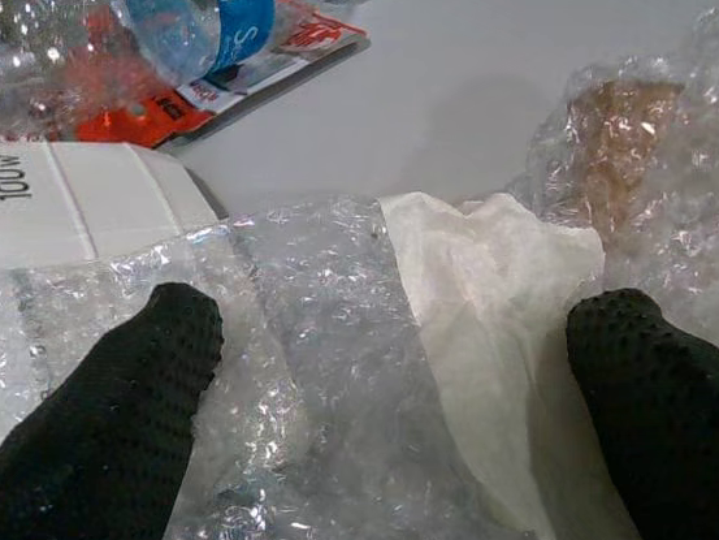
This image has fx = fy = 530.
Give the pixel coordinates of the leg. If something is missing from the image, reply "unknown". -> unknown
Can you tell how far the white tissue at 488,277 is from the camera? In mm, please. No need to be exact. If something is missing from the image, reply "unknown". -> 110 mm.
